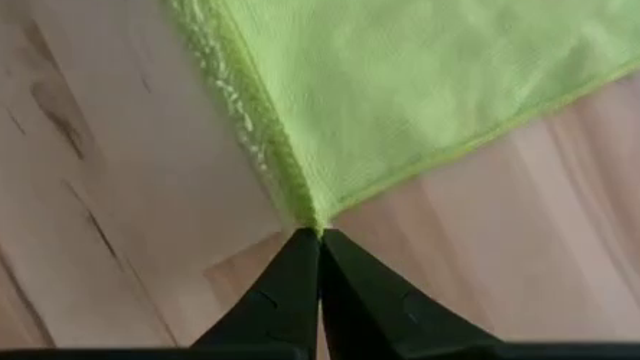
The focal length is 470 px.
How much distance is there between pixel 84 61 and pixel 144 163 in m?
0.043

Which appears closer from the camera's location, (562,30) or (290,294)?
(290,294)

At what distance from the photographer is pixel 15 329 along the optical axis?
151 mm

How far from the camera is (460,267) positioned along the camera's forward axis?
0.173 meters

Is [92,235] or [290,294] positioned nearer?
[290,294]

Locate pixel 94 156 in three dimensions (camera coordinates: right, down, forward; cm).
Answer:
(-7.9, -0.8, 15.7)

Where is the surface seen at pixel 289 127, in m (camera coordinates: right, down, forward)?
(-0.011, -0.018, 0.161)

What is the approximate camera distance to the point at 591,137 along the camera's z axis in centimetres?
18.1

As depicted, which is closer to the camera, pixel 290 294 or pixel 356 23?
pixel 290 294

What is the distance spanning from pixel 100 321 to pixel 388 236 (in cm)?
10.5

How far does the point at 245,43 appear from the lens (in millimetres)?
159

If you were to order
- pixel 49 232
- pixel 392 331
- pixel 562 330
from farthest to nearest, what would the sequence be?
pixel 562 330, pixel 49 232, pixel 392 331

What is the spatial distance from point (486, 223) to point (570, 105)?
54mm

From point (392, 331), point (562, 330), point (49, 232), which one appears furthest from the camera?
point (562, 330)

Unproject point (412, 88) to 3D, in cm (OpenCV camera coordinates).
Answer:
(3.2, -3.2, 16.8)

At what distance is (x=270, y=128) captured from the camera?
161mm

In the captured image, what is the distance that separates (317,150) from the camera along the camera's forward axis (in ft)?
0.535

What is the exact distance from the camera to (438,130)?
0.170 meters

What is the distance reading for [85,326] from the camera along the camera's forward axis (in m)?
0.154

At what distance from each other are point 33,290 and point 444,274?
144 mm

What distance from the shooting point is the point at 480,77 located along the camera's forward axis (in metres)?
0.173

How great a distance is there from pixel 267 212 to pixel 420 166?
5.7cm

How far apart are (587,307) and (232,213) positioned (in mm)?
132
